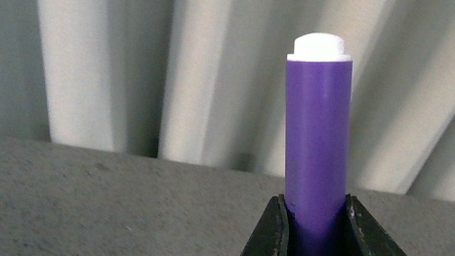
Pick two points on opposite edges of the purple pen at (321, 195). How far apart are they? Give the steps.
Actual size ≈ 1.4 cm
Endpoints: (286, 195), (345, 196)
Size in pixels = √((345 - 286)² + (196 - 195)²) = 59 px
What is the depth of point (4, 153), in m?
0.394
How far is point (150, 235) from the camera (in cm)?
36.4
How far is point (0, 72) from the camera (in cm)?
39.0
